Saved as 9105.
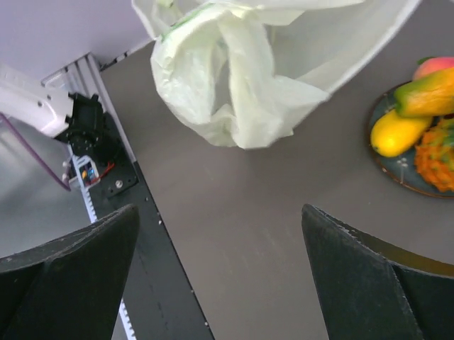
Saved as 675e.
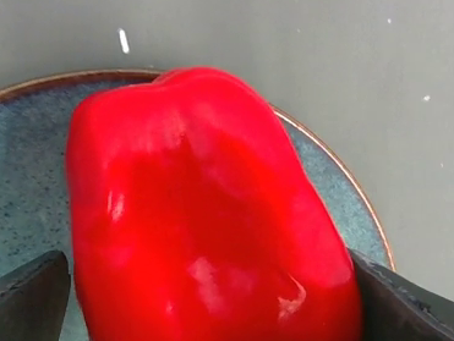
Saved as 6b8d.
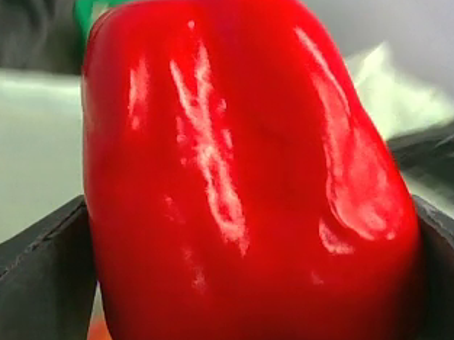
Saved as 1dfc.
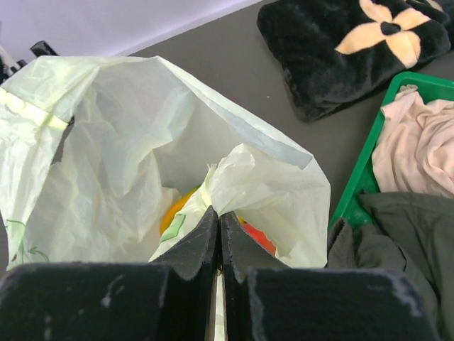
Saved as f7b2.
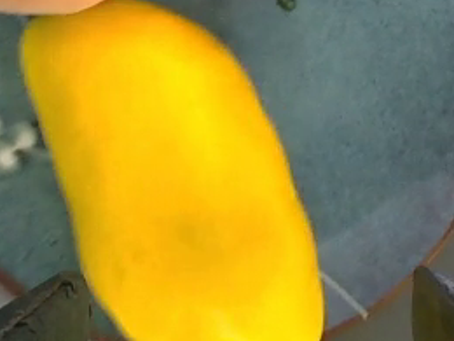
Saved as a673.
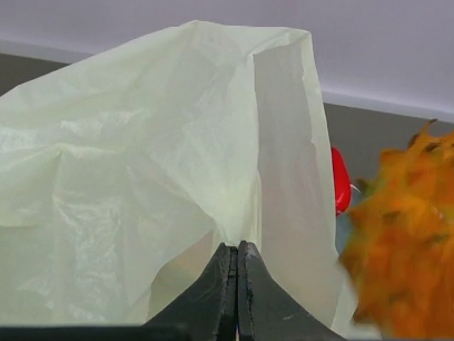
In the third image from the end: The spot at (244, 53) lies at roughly fifty-five centimetres from the camera.
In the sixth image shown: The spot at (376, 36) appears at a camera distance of sixty-three centimetres.
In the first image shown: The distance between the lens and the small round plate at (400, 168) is forty-four centimetres.
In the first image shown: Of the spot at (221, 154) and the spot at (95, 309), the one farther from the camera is the spot at (221, 154).
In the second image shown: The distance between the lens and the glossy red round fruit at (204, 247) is ten centimetres.
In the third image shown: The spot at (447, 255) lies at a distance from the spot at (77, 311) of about eight centimetres.
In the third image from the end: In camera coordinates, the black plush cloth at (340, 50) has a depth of forty centimetres.
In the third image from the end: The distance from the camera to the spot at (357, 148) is forty-three centimetres.
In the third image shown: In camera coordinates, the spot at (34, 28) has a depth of forty-eight centimetres.
